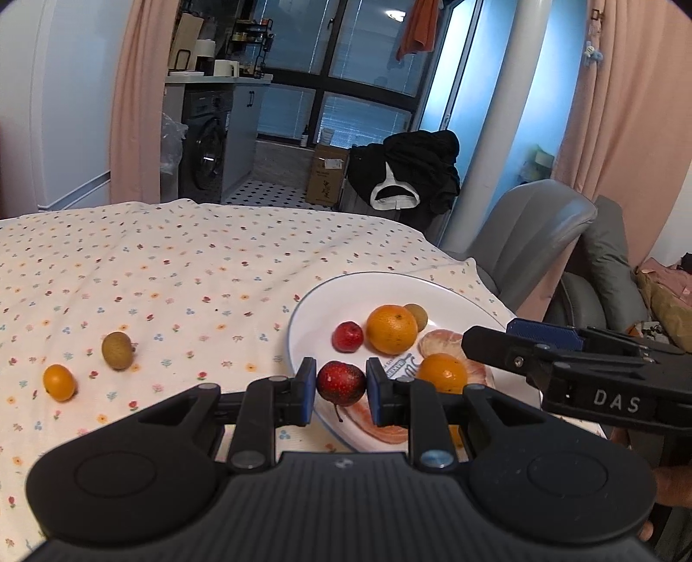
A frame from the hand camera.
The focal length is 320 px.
Of the floral tablecloth at <173, 268> and the white plate at <312, 314>, the camera is farther from the floral tablecloth.
Comparing how far the smaller orange at <442, 373> and the small red fruit at <341, 383> are from the camera, the farther is the smaller orange.
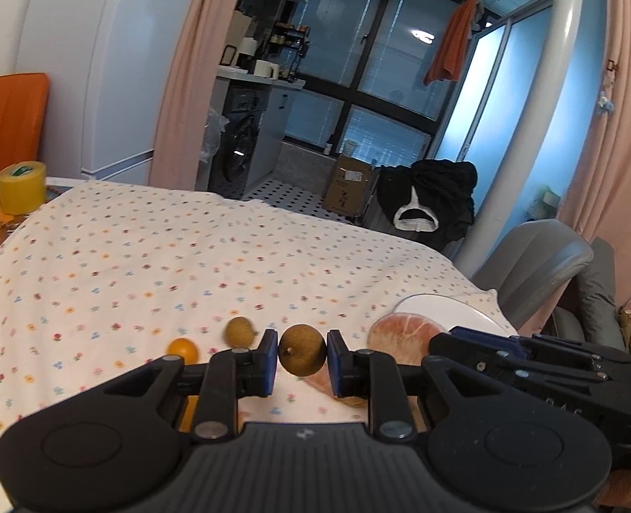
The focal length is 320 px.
Of the spot at <460, 219> and the brown fruit at <302, 349>, the camera is farther from the spot at <460, 219>.
Comparing how far the spot at <314, 348> and the spot at <310, 193> are from the camera, the farther is the spot at <310, 193>.
